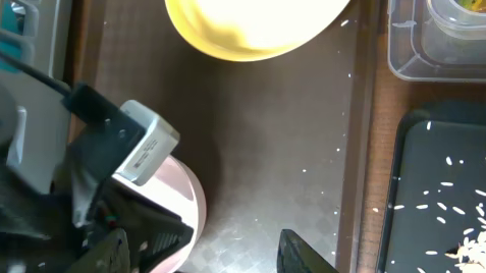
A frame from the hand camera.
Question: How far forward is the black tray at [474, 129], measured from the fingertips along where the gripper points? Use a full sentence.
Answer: The fingertips would draw level with the black tray at [474, 129] after a forward move of 0.141 m.

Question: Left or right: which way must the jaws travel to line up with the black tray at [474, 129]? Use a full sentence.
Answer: To line up with the black tray at [474, 129], the gripper must shift right.

